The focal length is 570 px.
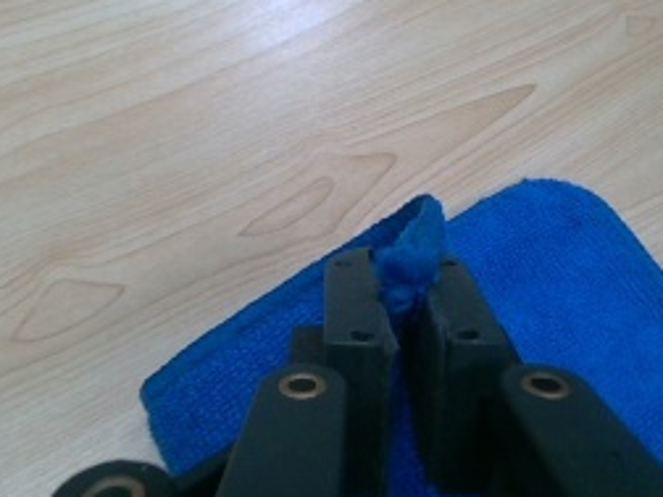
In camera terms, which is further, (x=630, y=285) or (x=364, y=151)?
(x=364, y=151)

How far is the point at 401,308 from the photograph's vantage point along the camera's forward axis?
0.318 feet

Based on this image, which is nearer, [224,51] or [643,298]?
[643,298]

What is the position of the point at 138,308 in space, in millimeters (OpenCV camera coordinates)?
(-55, 17, 161)

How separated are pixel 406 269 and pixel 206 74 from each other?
0.141 meters

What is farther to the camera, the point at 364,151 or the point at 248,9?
the point at 248,9

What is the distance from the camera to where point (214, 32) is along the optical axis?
222 millimetres

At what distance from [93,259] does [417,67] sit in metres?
0.140

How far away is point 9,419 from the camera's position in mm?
141

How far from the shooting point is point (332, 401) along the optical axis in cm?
7.0

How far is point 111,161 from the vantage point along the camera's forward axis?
0.185m

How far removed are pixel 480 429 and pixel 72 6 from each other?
0.220 meters

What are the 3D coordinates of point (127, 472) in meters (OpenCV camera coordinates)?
(-0.022, 0.024, 0.062)

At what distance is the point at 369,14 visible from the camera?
23.9 centimetres

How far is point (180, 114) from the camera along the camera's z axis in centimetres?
19.9

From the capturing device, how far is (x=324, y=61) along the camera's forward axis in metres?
0.221

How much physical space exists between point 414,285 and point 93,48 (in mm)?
170

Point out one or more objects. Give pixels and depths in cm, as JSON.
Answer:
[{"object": "cloth", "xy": [616, 330], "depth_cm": 17.1}]
